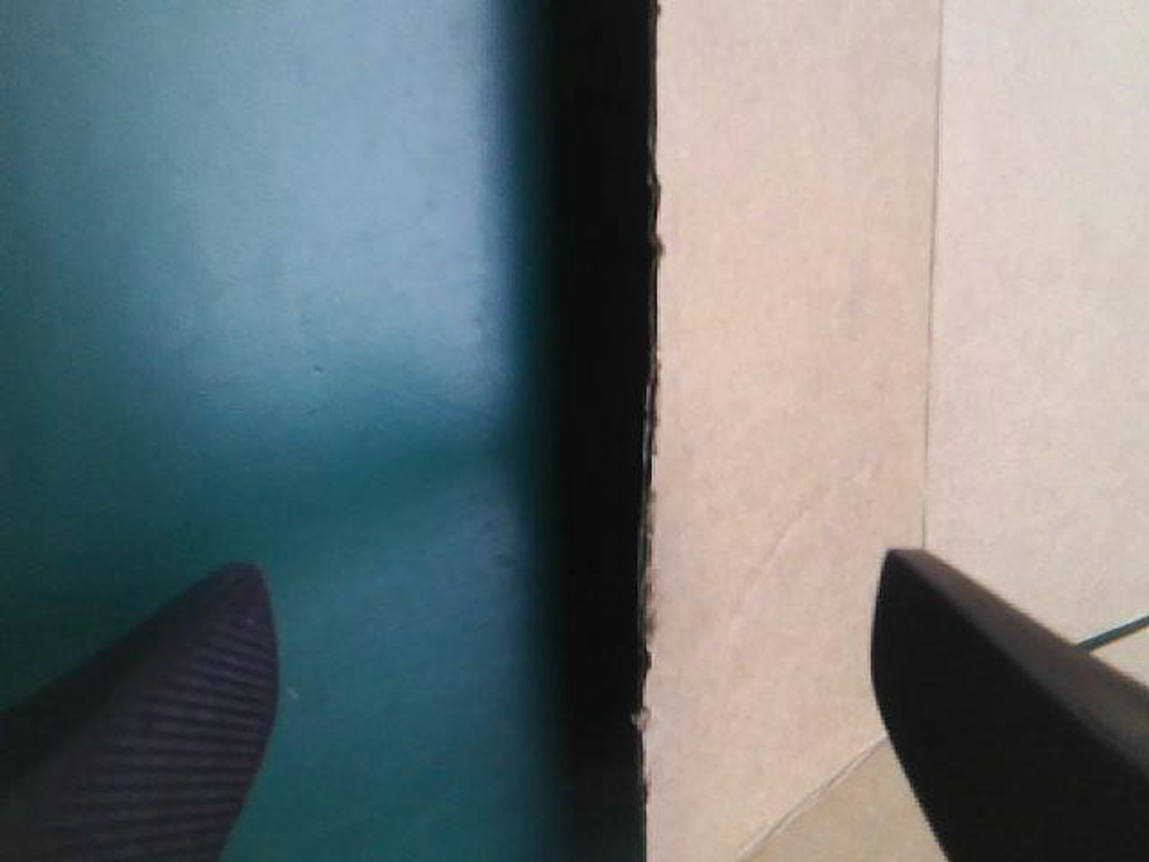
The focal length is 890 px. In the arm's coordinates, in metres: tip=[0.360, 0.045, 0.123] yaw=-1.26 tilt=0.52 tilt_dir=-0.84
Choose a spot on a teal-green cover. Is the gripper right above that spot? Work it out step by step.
Teal-green cover: pixel (271, 270)
Going straight down, the gripper lands at: (465, 532)
Gap right in the image ≈ -0.029 m
Gap up in the image ≈ 0.047 m
Image right, in the arm's axes = (cos(yaw), sin(yaw)) = (cos(-1.26), sin(-1.26)) = (0.306, -0.952)
Image up, in the arm's axes = (-sin(yaw), cos(yaw)) = (0.952, 0.306)
Move = gap right × image right + gap up × image up = -0.029 × (0.306, -0.952) + 0.047 × (0.952, 0.306) = (0.036, 0.042) m
Target = tip + move = (0.360, 0.045) + (0.036, 0.042) = (0.396, 0.087) m
Distance to move = √(0.036² + 0.042²) = 0.055 m
Lined up (within 0.02 m)? 0.055 ≥ 0.02, so no
